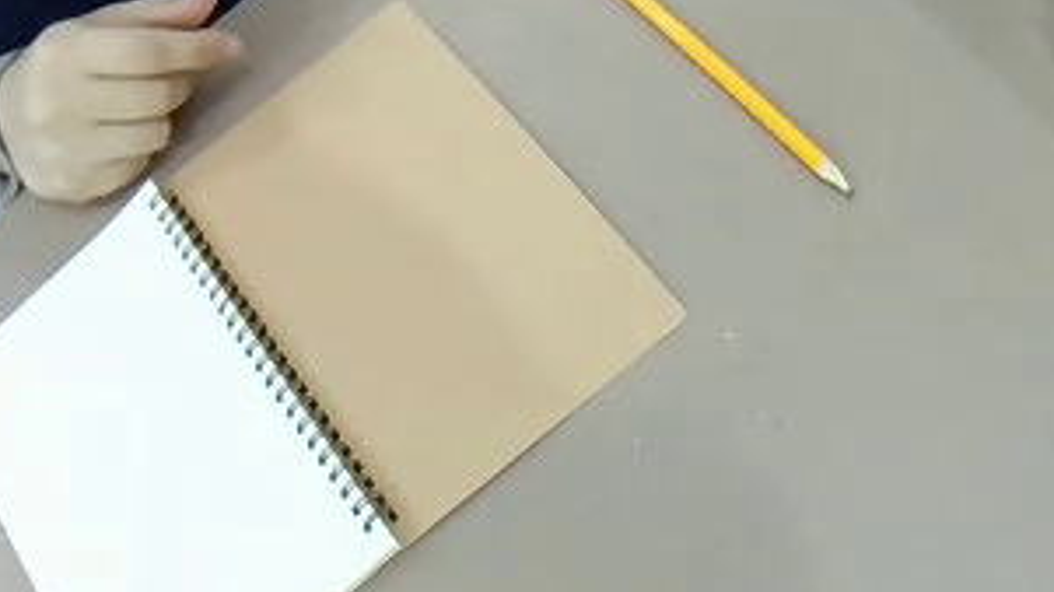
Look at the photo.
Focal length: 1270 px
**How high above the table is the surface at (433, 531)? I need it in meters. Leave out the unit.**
0.000

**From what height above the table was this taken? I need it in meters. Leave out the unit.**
0.438

